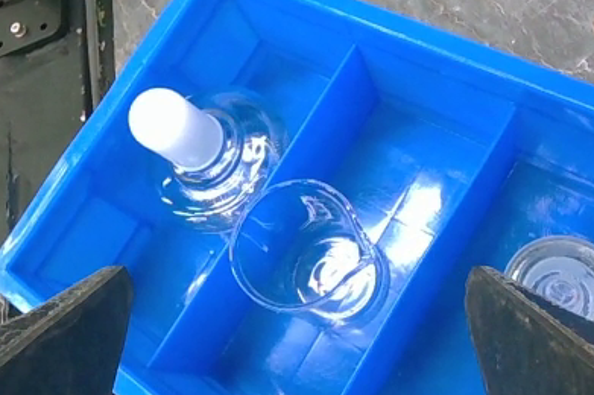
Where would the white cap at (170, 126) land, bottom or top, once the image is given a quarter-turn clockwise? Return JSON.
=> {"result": "top"}
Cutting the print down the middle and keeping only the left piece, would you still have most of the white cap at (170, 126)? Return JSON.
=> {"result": "yes"}
